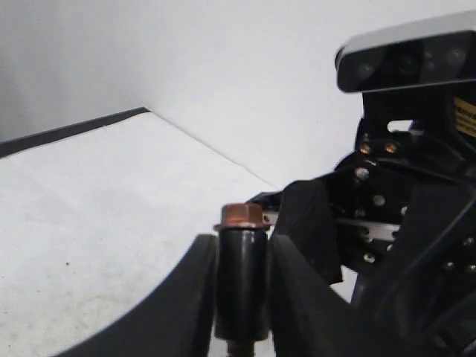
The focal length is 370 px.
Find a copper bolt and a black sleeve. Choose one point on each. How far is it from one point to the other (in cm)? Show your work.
Copper bolt: at (242, 216), depth ≈ 11.5 cm
Black sleeve: at (241, 290), depth ≈ 10.9 cm
Offset in the image plane ≈ 2.1 cm
Depth offset = 11.5 − 10.9 = 0.6 cm
Straight-line distance = √(offset in the image plane² + depth offset²) = √(2.1² + 0.6²) = 2.2 cm
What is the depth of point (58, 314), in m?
0.417
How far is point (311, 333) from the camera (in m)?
0.066
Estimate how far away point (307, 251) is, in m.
0.163
